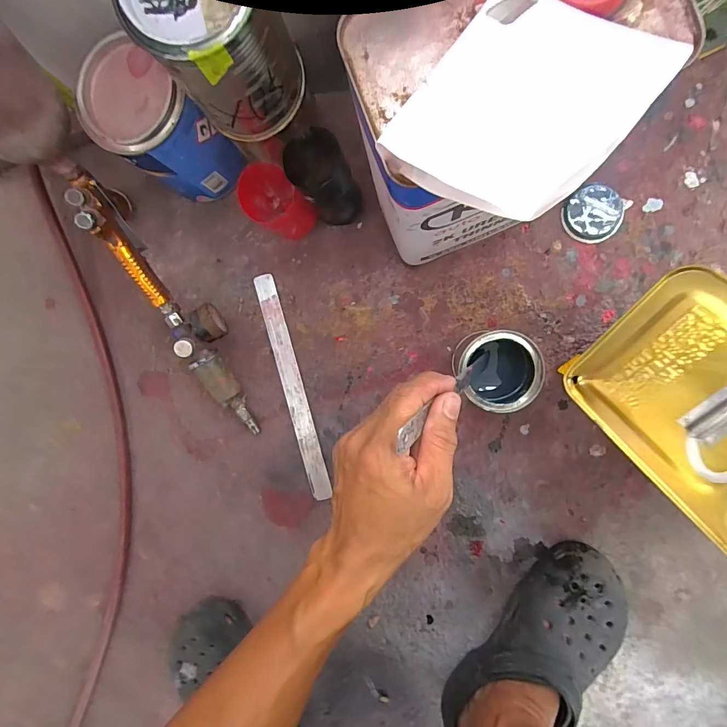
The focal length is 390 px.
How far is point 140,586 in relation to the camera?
0.539 m

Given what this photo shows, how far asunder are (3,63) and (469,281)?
0.456 meters

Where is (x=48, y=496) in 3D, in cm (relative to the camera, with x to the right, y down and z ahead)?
(-44.2, 18.7, 55.3)

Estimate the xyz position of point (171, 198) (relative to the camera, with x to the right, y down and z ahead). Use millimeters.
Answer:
(-242, -208, 496)

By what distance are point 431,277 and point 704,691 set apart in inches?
22.14

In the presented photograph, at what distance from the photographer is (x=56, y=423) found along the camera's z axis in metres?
0.536

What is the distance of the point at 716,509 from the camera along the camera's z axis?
20.9 centimetres

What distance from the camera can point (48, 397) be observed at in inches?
21.11

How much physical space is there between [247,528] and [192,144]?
1.472ft

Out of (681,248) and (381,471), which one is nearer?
(381,471)

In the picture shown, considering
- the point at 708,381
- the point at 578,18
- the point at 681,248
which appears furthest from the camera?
the point at 681,248

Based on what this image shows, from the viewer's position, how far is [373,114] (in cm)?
21.9

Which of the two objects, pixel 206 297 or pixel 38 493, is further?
pixel 38 493

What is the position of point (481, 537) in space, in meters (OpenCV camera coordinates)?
(0.141, 0.207, 0.470)

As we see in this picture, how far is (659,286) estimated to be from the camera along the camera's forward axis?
23.6 cm

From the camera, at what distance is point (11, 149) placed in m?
0.346

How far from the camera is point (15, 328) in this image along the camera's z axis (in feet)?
1.801

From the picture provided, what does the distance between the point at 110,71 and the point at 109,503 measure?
49.3 cm

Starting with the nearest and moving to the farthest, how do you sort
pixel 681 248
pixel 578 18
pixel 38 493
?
1. pixel 578 18
2. pixel 681 248
3. pixel 38 493

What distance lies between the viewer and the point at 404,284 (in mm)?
463

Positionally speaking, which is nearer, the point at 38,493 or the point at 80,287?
the point at 80,287

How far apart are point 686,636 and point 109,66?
832 mm

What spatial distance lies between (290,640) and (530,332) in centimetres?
37.3
